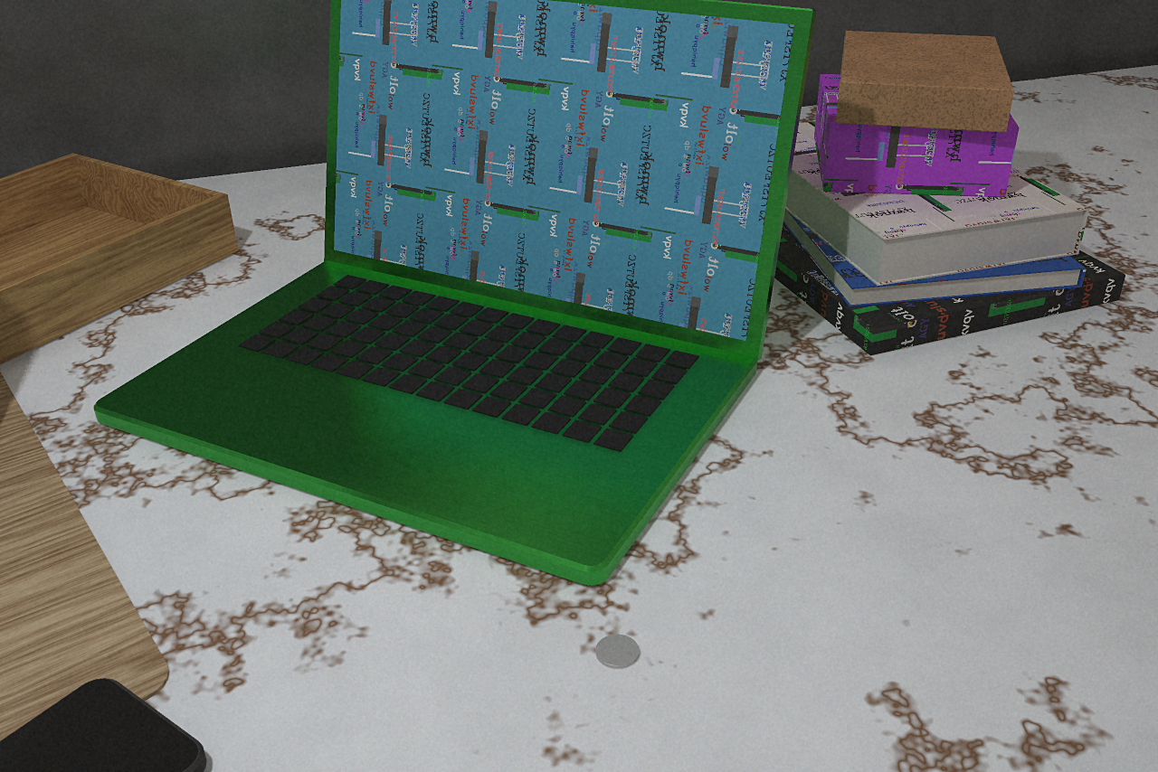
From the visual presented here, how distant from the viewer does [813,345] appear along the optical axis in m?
0.699

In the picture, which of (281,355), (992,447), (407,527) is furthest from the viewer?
(281,355)

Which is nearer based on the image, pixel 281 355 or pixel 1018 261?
pixel 281 355

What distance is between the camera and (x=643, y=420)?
0.605 m

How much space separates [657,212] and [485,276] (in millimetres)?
132

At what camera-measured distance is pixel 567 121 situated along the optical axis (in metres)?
0.681

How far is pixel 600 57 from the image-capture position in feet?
2.169

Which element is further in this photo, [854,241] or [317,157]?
[317,157]

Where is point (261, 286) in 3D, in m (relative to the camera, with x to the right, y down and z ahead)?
(-0.227, -0.071, 0.785)

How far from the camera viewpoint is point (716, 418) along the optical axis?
61.3cm

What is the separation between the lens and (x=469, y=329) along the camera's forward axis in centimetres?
69.8

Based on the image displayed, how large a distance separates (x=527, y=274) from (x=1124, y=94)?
0.761 m

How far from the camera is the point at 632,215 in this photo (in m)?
0.677

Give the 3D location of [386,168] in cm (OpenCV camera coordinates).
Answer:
(-13.1, -14.8, 74.9)

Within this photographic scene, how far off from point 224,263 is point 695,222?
369 mm

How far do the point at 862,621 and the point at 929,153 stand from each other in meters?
0.361

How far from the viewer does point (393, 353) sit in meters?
0.675

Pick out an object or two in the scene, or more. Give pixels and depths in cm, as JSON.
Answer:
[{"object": "laptop", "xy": [513, 272], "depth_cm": 72.5}, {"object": "box", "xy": [924, 81], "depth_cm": 69.6}]
